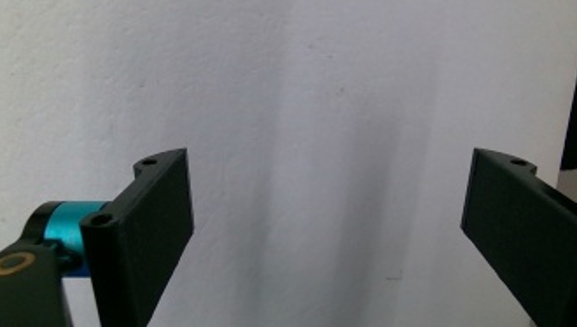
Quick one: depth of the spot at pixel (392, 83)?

Approximately 0.145 m.

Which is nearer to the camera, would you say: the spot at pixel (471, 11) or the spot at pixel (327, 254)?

The spot at pixel (471, 11).

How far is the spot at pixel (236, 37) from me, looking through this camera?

Approximately 0.145 m.

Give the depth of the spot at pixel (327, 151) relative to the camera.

Approximately 0.152 m.

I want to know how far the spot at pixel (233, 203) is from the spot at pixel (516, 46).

Approximately 0.126 m.

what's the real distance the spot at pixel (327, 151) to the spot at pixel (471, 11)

Approximately 0.074 m.

